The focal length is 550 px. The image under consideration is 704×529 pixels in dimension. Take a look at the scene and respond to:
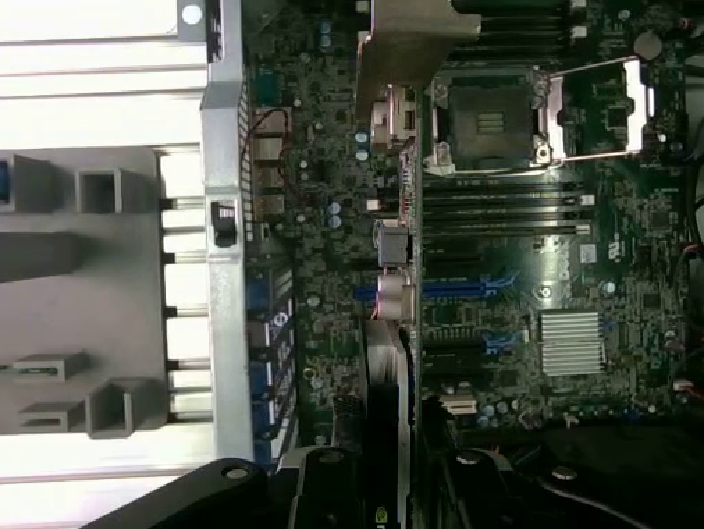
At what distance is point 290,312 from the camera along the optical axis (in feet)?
1.19

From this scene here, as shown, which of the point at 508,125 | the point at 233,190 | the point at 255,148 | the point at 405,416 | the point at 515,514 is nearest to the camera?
the point at 515,514

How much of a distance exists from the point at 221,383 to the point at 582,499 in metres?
0.18

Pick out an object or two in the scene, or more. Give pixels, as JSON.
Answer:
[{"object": "gpu", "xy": [393, 327]}]

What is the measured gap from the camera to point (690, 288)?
39.3cm

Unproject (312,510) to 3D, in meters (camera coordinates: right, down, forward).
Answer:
(-0.006, 0.039, 0.088)

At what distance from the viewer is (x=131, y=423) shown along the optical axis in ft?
1.22

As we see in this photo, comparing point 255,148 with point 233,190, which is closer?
point 233,190

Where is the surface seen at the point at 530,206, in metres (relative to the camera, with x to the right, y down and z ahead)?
(0.127, -0.041, 0.384)

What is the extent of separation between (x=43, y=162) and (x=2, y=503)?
0.842 feet

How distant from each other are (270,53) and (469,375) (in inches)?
10.42

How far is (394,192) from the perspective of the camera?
38.2 cm

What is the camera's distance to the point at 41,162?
0.39 m

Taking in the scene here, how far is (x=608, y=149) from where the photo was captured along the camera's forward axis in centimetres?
38.4

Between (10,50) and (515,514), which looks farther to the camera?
(10,50)

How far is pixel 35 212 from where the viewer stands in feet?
1.26

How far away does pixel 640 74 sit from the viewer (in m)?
0.33

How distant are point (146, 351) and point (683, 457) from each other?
1.191 ft
